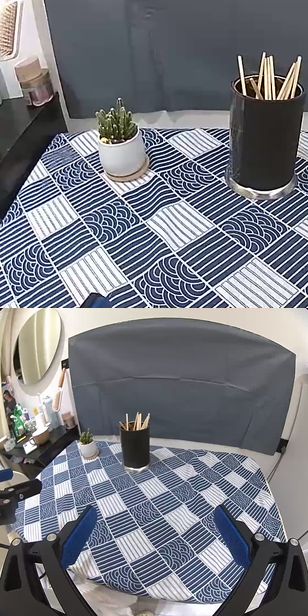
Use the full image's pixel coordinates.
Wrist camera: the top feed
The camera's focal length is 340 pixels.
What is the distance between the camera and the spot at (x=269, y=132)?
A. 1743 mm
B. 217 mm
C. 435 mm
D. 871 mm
C
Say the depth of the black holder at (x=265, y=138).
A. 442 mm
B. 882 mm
A
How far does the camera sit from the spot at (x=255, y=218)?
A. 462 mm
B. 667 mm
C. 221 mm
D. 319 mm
A
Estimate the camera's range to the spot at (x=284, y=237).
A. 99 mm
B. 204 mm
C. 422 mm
C
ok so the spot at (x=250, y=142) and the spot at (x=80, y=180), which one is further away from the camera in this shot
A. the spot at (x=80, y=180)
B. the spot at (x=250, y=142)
A
